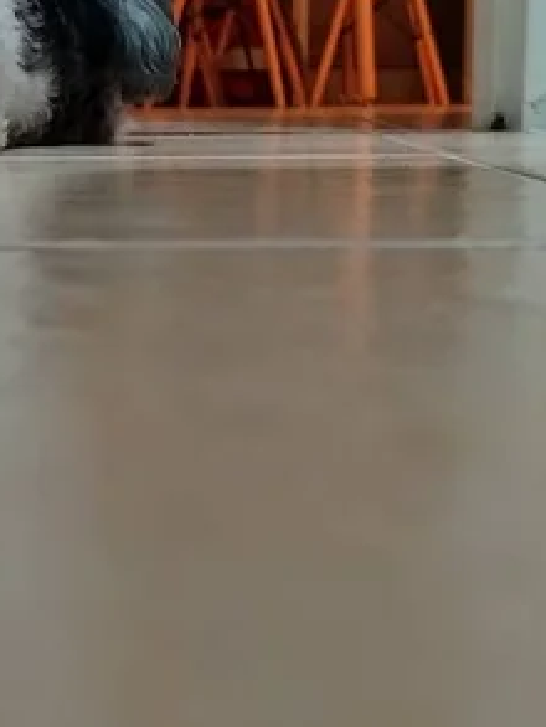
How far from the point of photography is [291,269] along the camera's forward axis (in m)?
0.55

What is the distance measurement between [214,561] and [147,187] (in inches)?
27.8

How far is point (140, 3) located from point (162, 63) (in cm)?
7

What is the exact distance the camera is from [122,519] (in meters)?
0.25

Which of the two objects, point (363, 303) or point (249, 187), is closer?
point (363, 303)

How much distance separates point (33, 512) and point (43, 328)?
175mm

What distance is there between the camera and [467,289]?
0.49 metres

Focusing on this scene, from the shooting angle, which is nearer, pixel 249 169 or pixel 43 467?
pixel 43 467

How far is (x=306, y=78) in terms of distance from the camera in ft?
18.2

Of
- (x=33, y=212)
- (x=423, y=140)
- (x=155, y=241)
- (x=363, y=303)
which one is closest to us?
(x=363, y=303)

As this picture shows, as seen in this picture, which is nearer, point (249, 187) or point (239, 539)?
point (239, 539)

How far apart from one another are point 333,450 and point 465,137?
142 cm

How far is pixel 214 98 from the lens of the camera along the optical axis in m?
5.20

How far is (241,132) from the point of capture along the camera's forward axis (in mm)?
1901

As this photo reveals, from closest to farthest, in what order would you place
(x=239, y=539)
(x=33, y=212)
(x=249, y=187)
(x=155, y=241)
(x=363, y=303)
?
(x=239, y=539)
(x=363, y=303)
(x=155, y=241)
(x=33, y=212)
(x=249, y=187)

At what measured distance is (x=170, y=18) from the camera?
141 cm

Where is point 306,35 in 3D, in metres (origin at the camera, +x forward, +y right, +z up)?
(6.93, 0.16, 1.52)

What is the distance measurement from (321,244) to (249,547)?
39 centimetres

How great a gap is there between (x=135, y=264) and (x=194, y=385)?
21 cm

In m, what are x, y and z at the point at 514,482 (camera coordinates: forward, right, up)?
(0.27, 0.04, -0.02)

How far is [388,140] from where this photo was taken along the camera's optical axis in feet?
5.35

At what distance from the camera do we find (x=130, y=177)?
999 millimetres

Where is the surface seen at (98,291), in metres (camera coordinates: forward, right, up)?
(0.49, -0.06, 0.02)
